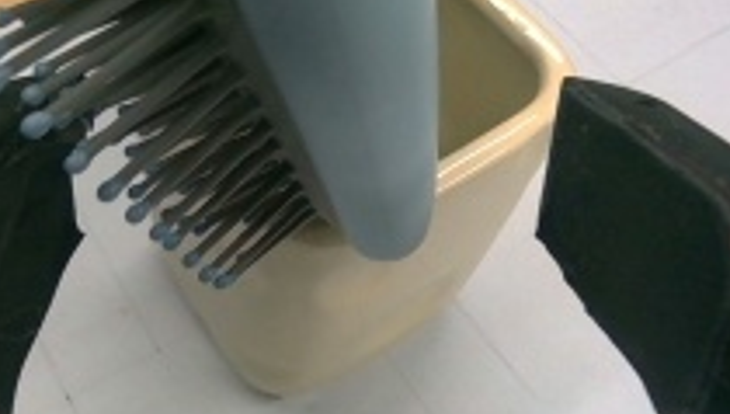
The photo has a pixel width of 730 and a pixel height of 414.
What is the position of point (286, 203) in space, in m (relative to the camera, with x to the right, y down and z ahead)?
(-0.011, -0.001, 0.105)

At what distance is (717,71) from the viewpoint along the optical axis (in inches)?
13.04

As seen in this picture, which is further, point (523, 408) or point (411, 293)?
point (523, 408)

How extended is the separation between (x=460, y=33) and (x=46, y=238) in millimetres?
121

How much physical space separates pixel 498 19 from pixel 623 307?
0.304 feet

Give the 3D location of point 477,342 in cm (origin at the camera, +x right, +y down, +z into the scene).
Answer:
(3.5, 4.3, 25.1)

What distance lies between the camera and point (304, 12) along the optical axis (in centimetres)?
6.4

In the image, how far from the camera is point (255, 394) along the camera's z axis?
0.230 meters

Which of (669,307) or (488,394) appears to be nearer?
(669,307)

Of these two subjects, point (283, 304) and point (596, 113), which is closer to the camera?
point (596, 113)

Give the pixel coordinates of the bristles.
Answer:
(109, 57)

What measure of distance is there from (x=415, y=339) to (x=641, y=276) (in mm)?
157

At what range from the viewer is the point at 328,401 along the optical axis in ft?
0.763

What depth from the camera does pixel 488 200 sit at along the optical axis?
0.171 metres

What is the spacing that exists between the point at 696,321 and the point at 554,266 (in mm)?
185

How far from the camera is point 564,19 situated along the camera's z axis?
13.16 inches

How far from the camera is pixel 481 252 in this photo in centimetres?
20.8

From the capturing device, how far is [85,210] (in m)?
0.250
